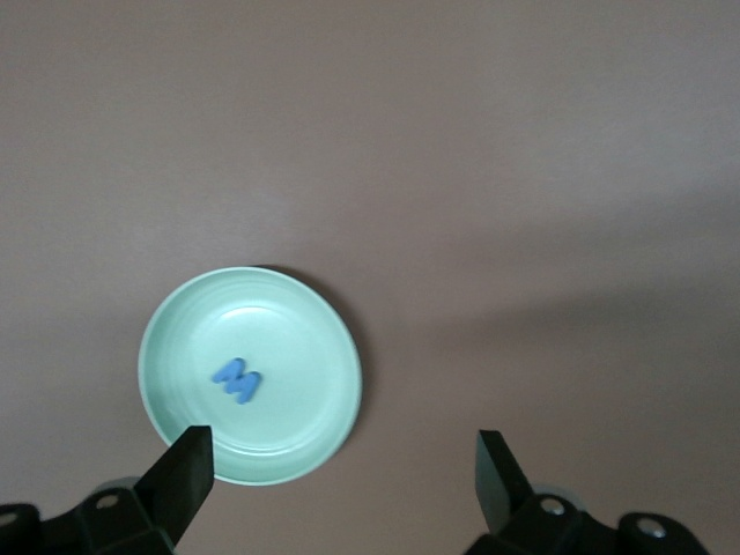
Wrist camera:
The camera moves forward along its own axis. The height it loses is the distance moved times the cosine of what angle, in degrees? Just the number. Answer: 7
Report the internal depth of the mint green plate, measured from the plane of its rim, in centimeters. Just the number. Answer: 2.3
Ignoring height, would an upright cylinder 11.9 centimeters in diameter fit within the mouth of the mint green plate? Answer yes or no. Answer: Yes.
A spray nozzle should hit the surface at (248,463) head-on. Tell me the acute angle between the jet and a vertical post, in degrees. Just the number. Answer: 36
